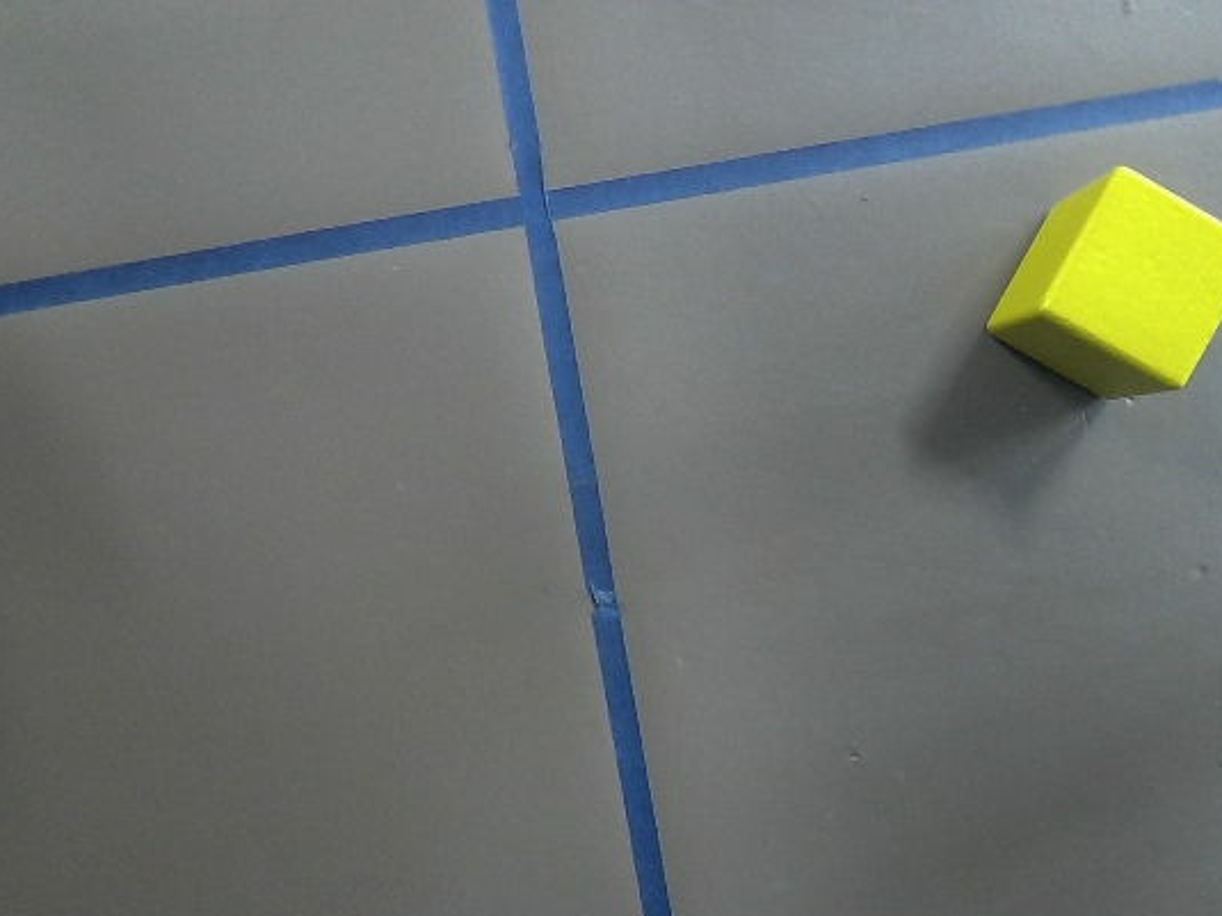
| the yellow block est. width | 65 millimetres. |
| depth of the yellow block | 312 millimetres. |
